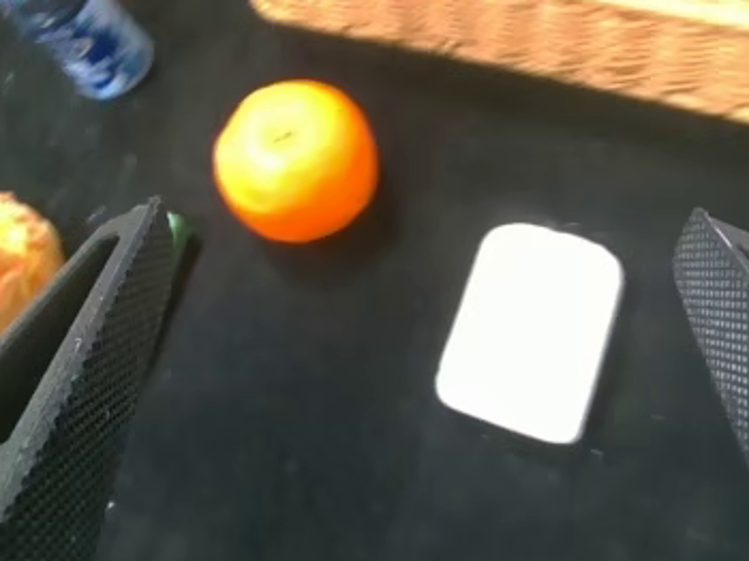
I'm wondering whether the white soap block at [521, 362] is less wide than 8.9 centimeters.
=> yes
